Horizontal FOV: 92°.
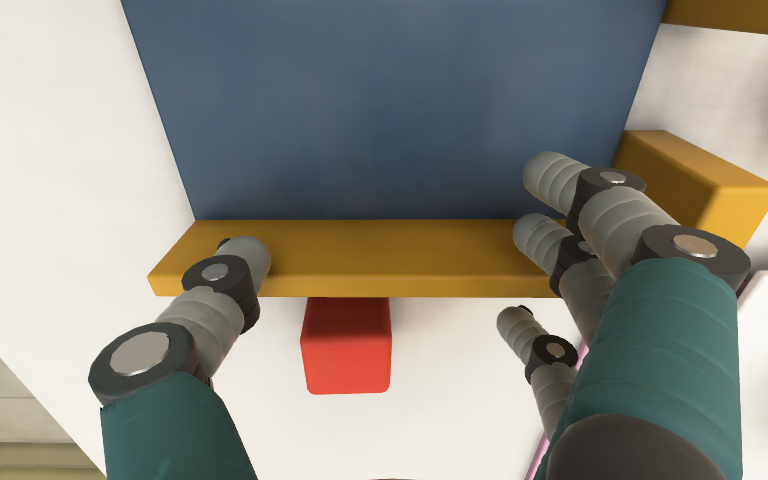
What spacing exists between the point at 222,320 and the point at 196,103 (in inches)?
3.88

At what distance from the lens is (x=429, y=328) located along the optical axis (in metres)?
0.234

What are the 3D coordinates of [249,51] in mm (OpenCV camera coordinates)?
(-52, -73, 144)

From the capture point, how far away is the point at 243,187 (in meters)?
0.176

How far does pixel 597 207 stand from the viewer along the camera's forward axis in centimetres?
9.3

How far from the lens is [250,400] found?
0.280 meters

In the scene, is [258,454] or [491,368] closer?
[491,368]

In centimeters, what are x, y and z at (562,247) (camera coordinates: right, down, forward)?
(5.5, 0.2, 11.3)

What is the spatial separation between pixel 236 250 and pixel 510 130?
121mm

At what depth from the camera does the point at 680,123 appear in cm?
16.1

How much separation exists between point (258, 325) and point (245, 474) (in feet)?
0.561

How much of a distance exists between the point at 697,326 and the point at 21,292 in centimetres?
31.5

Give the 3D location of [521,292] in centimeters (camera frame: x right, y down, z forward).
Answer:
(5.6, 2.1, 15.0)

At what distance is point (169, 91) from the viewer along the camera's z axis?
153 millimetres

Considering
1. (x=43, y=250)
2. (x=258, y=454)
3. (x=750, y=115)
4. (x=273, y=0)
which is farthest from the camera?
(x=258, y=454)

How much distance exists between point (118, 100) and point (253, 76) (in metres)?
0.064

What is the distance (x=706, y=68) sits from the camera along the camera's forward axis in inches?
5.85

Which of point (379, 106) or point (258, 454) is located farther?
point (258, 454)

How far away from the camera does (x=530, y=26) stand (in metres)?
0.137

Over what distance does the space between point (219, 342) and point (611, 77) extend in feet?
0.562

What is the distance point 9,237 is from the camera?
20.2cm

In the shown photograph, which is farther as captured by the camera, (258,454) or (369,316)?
(258,454)

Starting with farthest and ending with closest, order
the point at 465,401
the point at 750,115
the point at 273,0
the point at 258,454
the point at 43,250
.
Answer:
the point at 258,454 > the point at 465,401 > the point at 43,250 > the point at 750,115 > the point at 273,0
